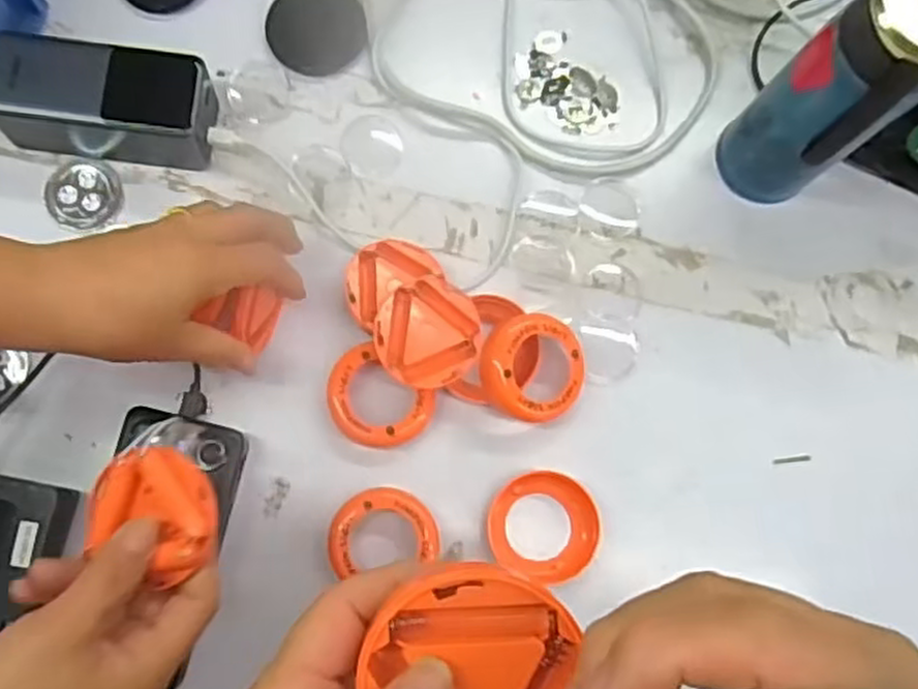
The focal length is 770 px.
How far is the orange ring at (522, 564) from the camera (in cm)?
46.7
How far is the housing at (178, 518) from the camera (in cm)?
35.2
